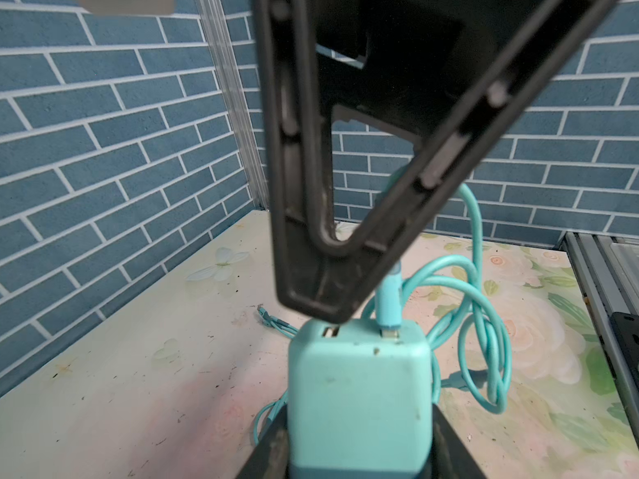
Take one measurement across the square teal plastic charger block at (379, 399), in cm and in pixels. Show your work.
Actual size ≈ 3.9 cm
Edge pixels: (288, 399), (431, 399)
Apparent size = 431 - 288 = 143 px
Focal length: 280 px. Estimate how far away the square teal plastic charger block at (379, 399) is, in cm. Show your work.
Depth = focal length * actual size / apparent size = 280 * 3.9 / 143 = 7.6 cm
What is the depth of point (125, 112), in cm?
45.5
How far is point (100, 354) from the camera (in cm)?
39.7
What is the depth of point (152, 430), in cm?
30.9
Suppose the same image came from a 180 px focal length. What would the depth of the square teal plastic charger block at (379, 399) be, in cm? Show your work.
Depth = focal length * actual size / apparent size = 180 * 3.9 / 143 = 4.9 cm
